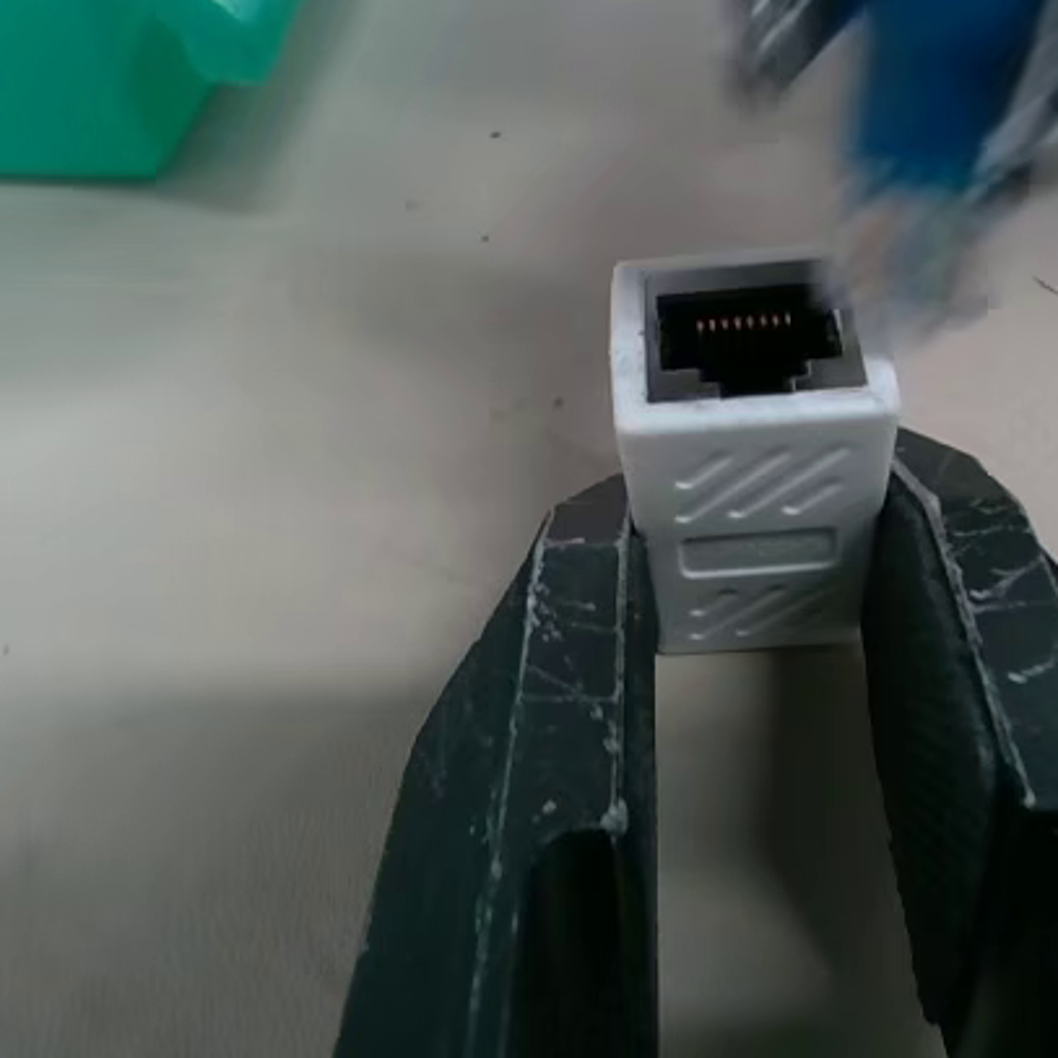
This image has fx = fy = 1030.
1. How long is the white coupler from one end to the other (m)? Just the number.
0.035
2. The white coupler less wide than 0.03 meters?
yes
